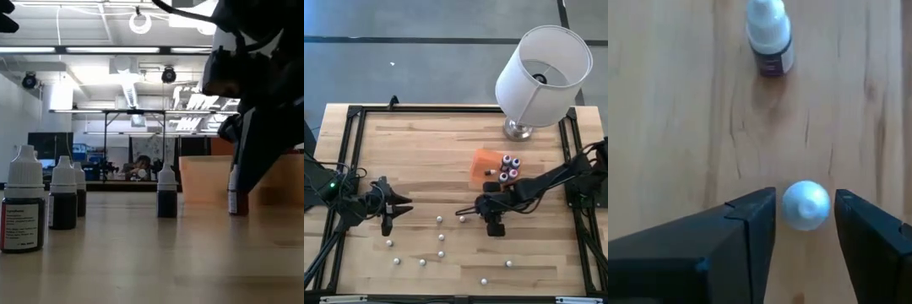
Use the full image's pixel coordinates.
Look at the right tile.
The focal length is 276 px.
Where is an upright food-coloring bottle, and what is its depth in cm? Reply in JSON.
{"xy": [805, 205], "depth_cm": 10.8}
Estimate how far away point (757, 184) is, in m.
0.133
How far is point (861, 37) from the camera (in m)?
0.140
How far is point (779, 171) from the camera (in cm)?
13.3
